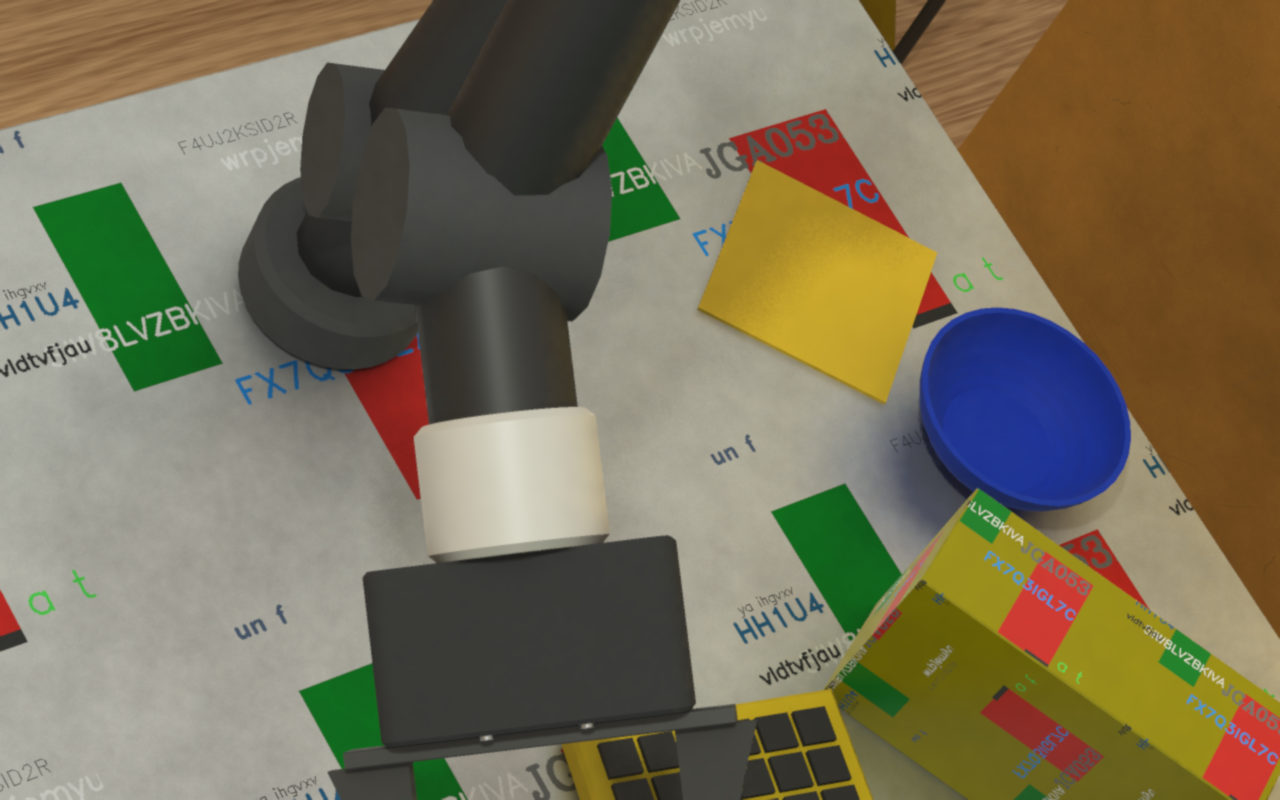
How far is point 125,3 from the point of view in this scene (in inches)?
109.32

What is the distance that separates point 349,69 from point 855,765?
37.1cm

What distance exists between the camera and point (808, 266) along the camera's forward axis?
165.3cm

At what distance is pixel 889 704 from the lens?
1509mm

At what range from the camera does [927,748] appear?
59.70 inches

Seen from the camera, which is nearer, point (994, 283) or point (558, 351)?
point (558, 351)

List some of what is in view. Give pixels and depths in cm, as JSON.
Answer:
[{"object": "tile", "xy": [818, 282], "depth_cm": 165.0}]

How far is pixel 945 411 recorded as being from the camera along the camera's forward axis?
5.361 feet

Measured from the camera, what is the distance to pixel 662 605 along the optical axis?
45.22 inches

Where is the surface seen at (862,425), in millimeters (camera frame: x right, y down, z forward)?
(104, 12, 1617)

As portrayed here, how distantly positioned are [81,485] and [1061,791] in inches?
17.33

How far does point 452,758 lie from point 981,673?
227mm

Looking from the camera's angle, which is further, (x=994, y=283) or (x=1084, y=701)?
(x=994, y=283)

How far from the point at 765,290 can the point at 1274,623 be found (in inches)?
24.10

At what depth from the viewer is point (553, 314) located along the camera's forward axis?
1.164 m

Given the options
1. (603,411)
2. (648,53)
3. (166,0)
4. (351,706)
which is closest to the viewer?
(648,53)

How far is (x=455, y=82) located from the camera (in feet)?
4.449

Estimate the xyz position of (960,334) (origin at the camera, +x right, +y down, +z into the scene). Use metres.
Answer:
(0.152, -0.031, 1.631)
